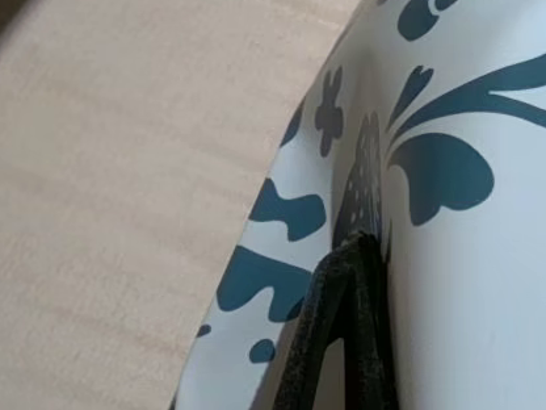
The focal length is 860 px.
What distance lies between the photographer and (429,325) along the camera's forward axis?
0.086 m

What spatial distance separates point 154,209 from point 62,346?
35mm

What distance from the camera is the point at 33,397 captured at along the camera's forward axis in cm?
16.1

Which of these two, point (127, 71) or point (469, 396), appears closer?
point (469, 396)

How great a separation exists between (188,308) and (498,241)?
0.314 feet

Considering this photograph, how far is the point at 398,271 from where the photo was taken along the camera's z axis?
0.311 ft

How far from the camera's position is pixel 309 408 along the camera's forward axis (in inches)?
3.44

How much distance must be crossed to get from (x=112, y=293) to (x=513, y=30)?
97mm

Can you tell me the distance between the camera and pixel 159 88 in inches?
7.73

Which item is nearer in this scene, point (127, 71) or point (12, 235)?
point (12, 235)

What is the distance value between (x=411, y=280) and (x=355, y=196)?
35 millimetres

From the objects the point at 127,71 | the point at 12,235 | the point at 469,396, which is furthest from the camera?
the point at 127,71

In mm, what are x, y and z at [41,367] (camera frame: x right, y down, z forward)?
(-44, 31, 163)

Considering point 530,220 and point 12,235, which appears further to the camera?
point 12,235

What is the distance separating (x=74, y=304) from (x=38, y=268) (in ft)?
0.034

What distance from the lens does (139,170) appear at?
186 mm

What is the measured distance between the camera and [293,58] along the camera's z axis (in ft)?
0.677

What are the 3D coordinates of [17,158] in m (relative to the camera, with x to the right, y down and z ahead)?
(-0.053, -0.009, 0.182)

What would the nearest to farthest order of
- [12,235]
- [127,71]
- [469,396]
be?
[469,396] → [12,235] → [127,71]

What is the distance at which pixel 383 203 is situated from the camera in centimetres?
10.5

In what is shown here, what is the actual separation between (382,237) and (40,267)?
9.1 centimetres

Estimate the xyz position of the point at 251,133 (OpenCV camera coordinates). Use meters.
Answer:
(-0.004, -0.016, 0.196)

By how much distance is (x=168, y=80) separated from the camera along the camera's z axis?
0.198 m
